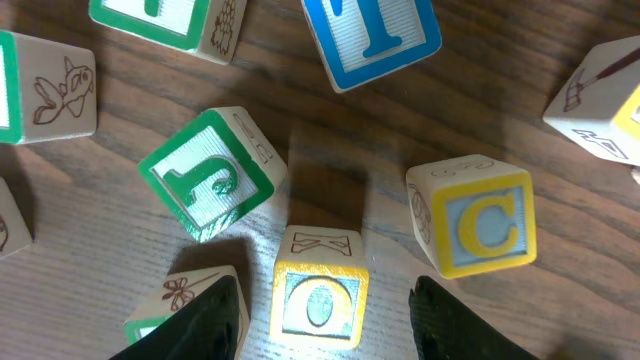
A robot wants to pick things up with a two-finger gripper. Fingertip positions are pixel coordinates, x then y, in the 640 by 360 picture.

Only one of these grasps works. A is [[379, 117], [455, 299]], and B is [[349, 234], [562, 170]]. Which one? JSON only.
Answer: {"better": "A", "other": "blocked"}

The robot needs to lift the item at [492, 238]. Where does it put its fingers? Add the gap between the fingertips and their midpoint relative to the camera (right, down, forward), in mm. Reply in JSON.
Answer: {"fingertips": [[396, 289], [517, 104]], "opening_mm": 79, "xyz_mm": [47, 8, 117]}

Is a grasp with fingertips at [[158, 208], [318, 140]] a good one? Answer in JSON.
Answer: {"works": true}

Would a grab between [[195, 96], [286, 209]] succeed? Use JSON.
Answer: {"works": true}

